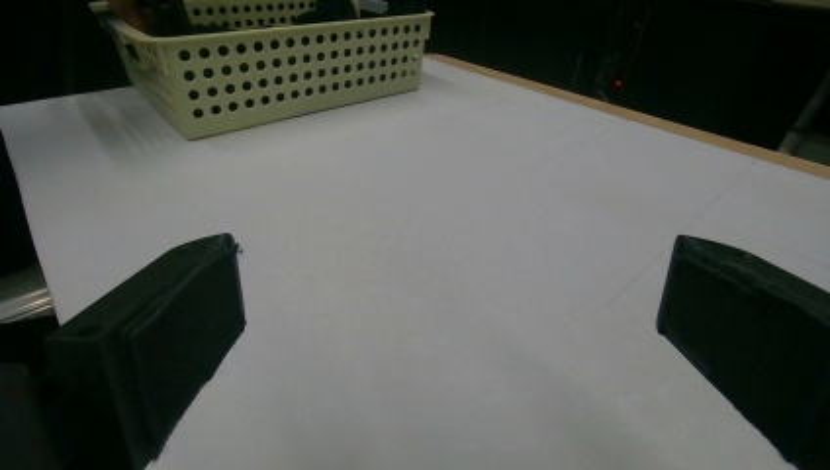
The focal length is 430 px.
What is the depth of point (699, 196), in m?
0.319
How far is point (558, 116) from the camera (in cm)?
45.3
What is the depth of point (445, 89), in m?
0.512
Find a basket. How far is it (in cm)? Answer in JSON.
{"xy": [294, 67], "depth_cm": 38.8}
